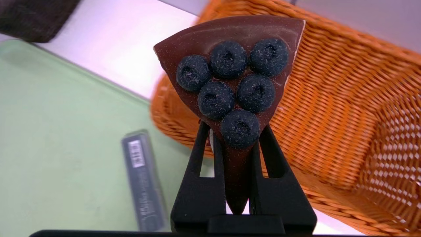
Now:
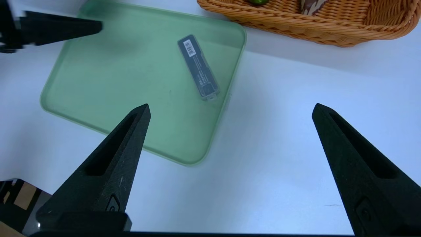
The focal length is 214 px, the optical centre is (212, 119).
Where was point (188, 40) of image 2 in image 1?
[137, 142]
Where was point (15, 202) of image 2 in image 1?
out of view
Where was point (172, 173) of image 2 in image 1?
out of view
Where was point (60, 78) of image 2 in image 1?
out of view
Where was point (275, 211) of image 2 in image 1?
out of view
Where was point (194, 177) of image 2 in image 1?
out of view
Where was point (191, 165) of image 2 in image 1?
out of view
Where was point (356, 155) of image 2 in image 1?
on the gripper
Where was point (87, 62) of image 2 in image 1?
out of view
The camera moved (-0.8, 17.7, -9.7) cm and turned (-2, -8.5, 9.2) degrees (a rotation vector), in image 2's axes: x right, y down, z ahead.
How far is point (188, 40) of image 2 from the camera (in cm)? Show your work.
Match in image 1: (137, 142)
Lens distortion: small
With the camera's turn undone = (137, 142) rotated by (2, 8.5, -9.2) degrees = (175, 142)
Shift in y = 142 - 40 = 102 px
Pixels from centre = 142 - 119 = 23 px
Depth = (focal length * move down - pixels from centre * move ahead) / shift = (214 * 17.7 - 23 * (-9.7)) / 102 = (3787.8 - (-223.1)) / 102 = 4010.9 / 102 = 39.3 cm
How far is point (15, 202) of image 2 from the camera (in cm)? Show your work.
Match in image 1: out of view, so can't triangulate
Depth ≈ 53.3 cm
